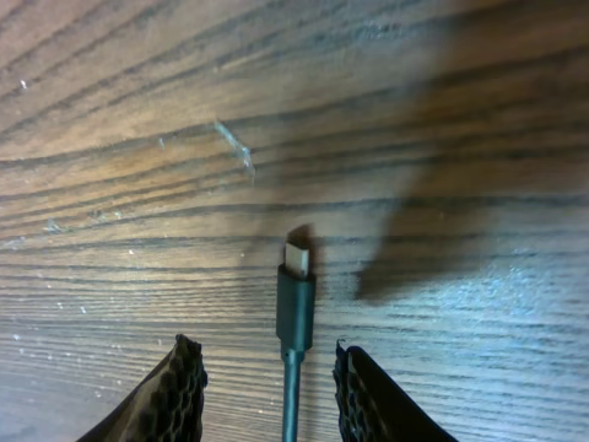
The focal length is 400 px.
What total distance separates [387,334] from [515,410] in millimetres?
40

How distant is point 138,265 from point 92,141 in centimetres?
4.3

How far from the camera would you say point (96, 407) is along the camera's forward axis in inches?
7.78

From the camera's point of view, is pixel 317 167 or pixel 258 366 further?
pixel 258 366

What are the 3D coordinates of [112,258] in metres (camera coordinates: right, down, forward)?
(-0.062, 0.013, 0.132)

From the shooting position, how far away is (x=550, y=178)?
0.077m

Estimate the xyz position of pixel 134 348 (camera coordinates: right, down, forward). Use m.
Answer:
(-0.064, 0.051, 0.156)

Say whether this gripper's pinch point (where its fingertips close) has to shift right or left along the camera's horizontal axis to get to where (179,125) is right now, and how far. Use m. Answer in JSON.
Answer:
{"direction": "left", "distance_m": 0.025}

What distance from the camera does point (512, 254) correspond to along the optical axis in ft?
0.286

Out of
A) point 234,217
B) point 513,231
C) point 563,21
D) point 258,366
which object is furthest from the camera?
point 258,366

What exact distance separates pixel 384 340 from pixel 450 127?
0.062 metres

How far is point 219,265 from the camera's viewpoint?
11.7 centimetres

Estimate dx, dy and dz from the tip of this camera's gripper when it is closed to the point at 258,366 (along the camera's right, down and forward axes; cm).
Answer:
(-0.9, 1.5, 4.2)

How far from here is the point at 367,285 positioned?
104 mm

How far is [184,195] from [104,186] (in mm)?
28

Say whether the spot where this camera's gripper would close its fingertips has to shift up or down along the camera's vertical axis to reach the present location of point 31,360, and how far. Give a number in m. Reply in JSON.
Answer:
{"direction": "down", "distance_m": 0.036}

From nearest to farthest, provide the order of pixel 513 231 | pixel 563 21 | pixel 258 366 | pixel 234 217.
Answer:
1. pixel 563 21
2. pixel 513 231
3. pixel 234 217
4. pixel 258 366

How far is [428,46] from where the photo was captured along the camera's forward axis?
0.237 feet

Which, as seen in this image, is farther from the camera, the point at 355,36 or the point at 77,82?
the point at 77,82

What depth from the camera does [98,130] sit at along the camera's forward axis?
10.6 cm

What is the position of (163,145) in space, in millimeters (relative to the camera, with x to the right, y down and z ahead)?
(-34, -20, 102)

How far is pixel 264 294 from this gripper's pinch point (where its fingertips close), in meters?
0.027

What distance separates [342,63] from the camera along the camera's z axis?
3.08 inches

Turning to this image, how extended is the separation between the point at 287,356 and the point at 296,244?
0.121 ft

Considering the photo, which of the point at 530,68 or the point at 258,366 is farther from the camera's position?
the point at 258,366

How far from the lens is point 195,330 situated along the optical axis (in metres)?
0.138

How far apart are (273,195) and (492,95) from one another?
0.051 m
